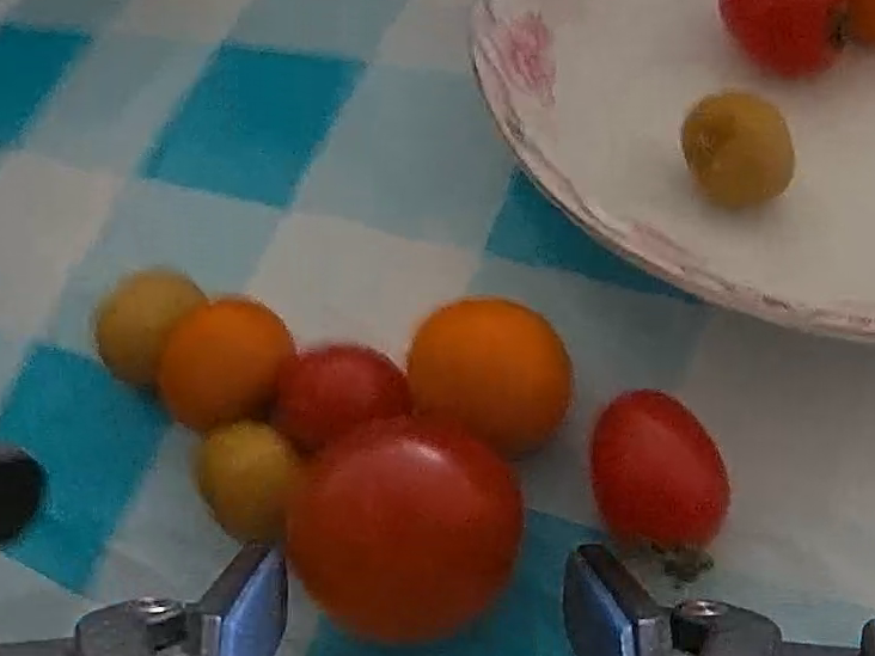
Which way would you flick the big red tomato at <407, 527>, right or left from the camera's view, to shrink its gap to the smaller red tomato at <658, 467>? Right
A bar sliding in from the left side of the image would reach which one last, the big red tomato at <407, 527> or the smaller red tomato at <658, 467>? The smaller red tomato
